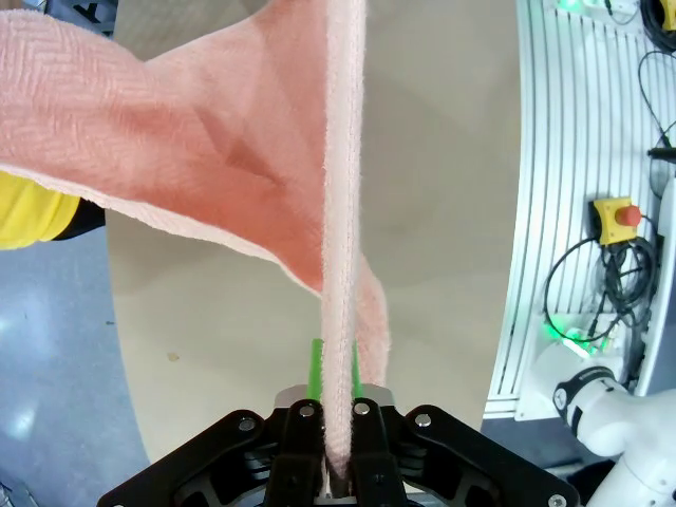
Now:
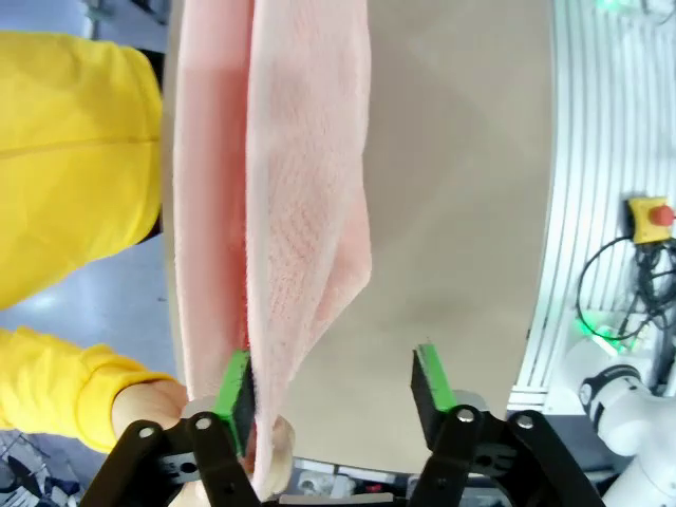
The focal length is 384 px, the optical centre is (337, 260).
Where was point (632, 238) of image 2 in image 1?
[598, 239]
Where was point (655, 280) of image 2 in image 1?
[622, 279]
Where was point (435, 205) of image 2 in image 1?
[400, 216]
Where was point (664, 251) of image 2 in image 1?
[630, 250]
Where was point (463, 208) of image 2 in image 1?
[429, 218]
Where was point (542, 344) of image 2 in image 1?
[510, 351]
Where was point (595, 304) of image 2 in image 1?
[562, 308]
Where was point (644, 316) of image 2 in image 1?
[613, 315]
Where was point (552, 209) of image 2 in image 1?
[517, 214]
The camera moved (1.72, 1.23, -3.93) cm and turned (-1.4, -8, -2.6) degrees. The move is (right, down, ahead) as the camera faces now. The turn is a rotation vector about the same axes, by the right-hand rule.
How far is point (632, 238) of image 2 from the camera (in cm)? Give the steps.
Same point in image 1: (598, 239)
Lens distortion: too large to triangulate
Depth by eye ~ 57.3 cm
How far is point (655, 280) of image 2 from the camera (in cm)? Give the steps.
Same point in image 1: (622, 279)
Lens distortion: too large to triangulate
Depth by eye ~ 58.9 cm
